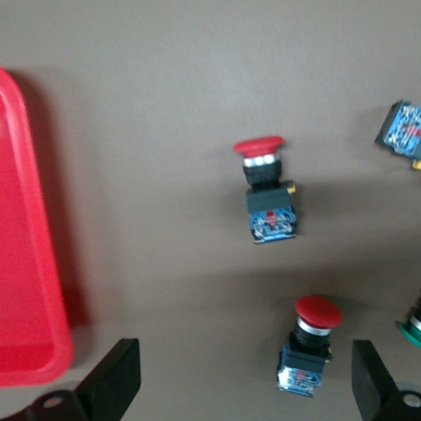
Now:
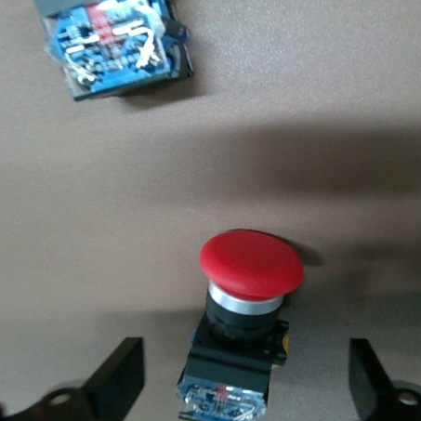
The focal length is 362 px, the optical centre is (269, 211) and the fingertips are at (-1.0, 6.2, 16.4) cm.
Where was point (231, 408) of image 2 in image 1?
[304, 383]
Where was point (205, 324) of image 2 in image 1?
[295, 339]
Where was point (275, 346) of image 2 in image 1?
[325, 352]
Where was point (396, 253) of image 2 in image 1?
[382, 308]
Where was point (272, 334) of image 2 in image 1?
[323, 346]
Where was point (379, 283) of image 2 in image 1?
[374, 322]
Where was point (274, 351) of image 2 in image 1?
[325, 354]
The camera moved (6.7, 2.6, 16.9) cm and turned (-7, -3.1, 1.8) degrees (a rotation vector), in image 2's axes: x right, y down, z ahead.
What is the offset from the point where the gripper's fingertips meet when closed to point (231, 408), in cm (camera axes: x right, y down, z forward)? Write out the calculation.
In image 1: (304, 383)
Lens distortion: small
With the camera's turn undone = (304, 383) rotated by (7, 3.1, -1.8) degrees = (326, 331)
Disparity in x = 326 − 231 = 95 px
Pixels from centre = 326 − 269 = 57 px
Depth = (focal length × move right − pixels from centre × move ahead) ÷ disparity = (362 × 6.7 − 57 × 16.9) ÷ 95 = (2425.4 − 963.3) ÷ 95 = 1462.1 ÷ 95 = 15.4 cm
Right of the camera = (x − centre x) × depth ÷ focal length = (231 − 269) × 15.4 ÷ 362 = -1.6 cm
Down from the camera = (y − centre y) × depth ÷ focal length = (408 − 211) × 15.4 ÷ 362 = 8.4 cm
From the fingertips = (right, down, depth) − fingertips = (-1.6, 8.4, 15.4) − (-1.0, 6.2, 16.4) = (-0.6, 2.2, -1.0) cm
Between the fingers? no
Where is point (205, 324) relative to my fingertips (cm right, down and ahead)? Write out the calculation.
In image 1: (295, 339)
Lens distortion: small
With the camera's turn undone = (295, 339) rotated by (7, 3.1, -1.8) degrees = (317, 290)
Disparity in x = 317 − 205 = 112 px
Pixels from centre = 317 − 269 = 48 px
Depth = (focal length × move right − pixels from centre × move ahead) ÷ disparity = (362 × 6.7 − 48 × 16.9) ÷ 112 = (2425.4 − 811.2) ÷ 112 = 1614.2 ÷ 112 = 14.4 cm
Right of the camera = (x − centre x) × depth ÷ focal length = (205 − 269) × 14.4 ÷ 362 = -2.5 cm
Down from the camera = (y − centre y) × depth ÷ focal length = (324 − 211) × 14.4 ÷ 362 = 4.5 cm
From the fingertips = (right, down, depth) − fingertips = (-2.5, 4.5, 14.4) − (-1.0, 6.2, 16.4) = (-1.5, -1.7, -2.0) cm
Between the fingers? no
